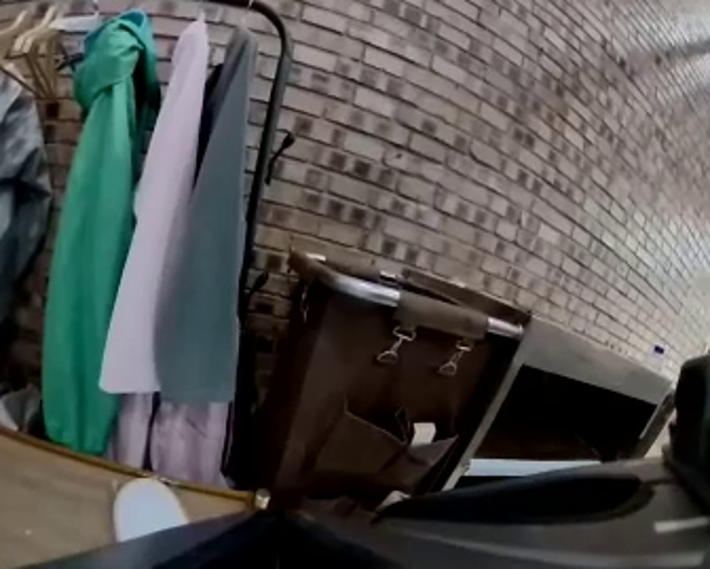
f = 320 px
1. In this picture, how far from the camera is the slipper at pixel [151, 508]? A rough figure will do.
The slipper at pixel [151, 508] sits about 315 millimeters away.
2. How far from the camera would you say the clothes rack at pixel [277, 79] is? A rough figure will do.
I'd say 576 millimeters.
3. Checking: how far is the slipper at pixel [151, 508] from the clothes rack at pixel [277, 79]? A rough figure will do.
roughly 773 millimeters
